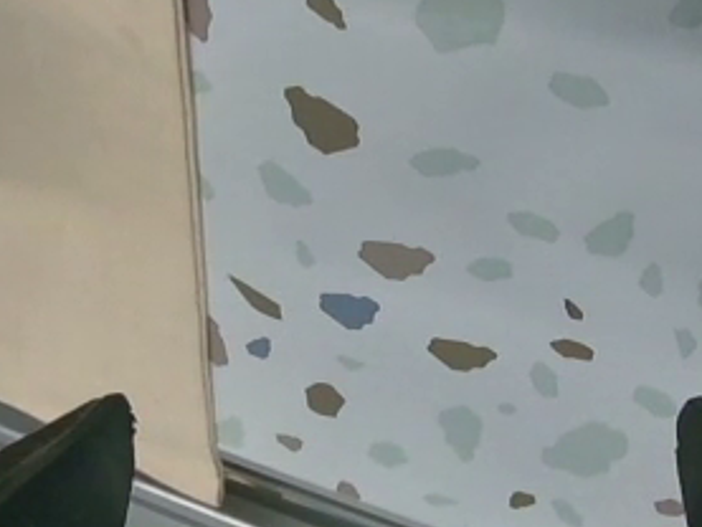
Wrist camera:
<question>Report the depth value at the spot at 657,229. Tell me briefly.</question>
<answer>The spot at 657,229 sits 7.9in from the camera.</answer>
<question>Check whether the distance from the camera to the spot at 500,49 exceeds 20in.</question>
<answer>nope</answer>
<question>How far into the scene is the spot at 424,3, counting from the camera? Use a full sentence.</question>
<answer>The distance from the camera to the spot at 424,3 comes out to 7.7in.</answer>
